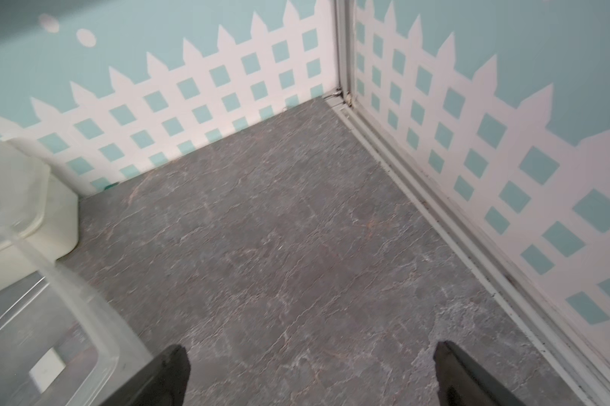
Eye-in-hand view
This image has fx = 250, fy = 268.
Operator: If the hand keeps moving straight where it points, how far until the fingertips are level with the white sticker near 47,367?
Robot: Around 14.5 centimetres to go.
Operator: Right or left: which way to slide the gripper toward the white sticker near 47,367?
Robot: Confirmed: left.
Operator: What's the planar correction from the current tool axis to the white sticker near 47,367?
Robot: Shift 33.4 centimetres left and 21.4 centimetres down.
